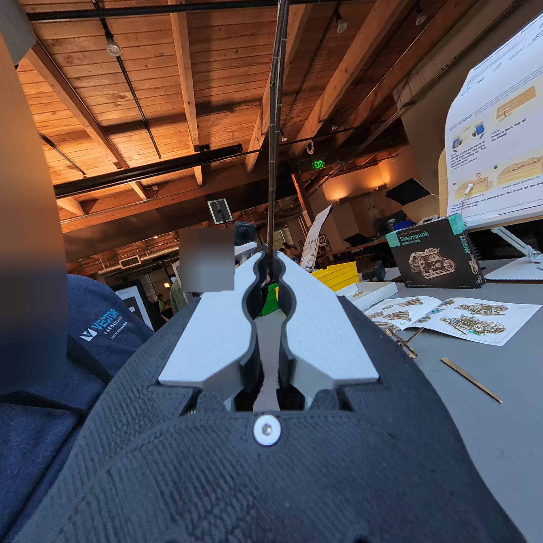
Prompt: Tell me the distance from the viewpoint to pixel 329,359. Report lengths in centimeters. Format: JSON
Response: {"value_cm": 6.9}

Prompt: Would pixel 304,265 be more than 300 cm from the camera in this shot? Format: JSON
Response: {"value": false}

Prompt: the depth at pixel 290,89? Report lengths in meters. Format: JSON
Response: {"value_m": 3.688}

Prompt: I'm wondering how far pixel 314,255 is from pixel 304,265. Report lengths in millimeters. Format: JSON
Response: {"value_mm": 180}

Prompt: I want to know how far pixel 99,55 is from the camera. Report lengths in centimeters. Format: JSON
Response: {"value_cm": 227.1}

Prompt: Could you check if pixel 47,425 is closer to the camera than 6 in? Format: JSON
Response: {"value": false}

